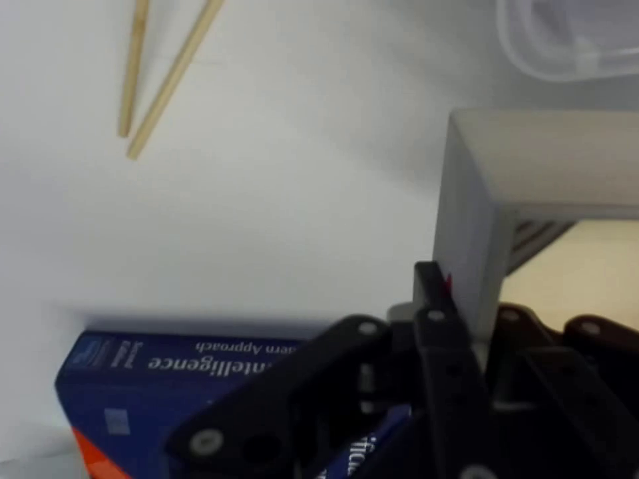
(1) Is the spot at pixel (x=288, y=371) set back farther from the camera than the spot at pixel (x=86, y=307)? Write 1 for yes and 0 for no.
Solution: 0
(2) What is the distance between the camera and the spot at pixel (x=353, y=45)?
Solution: 22.9 centimeters
(3) Give me the range from the camera to the spot at pixel (x=616, y=61).
Solution: 22.6 centimeters
(4) Camera distance of the spot at pixel (x=142, y=50)?
Solution: 23.5 centimeters
(5) Depth of the spot at pixel (x=292, y=119) from the viewer?
Solution: 25.0 centimeters
(6) How far does the camera sit from the spot at pixel (x=333, y=110)?
Solution: 24.7 centimeters
(7) Based on this photo, what's the distance between the spot at pixel (x=353, y=45) and the spot at pixel (x=292, y=119)?
Solution: 4.7 centimeters
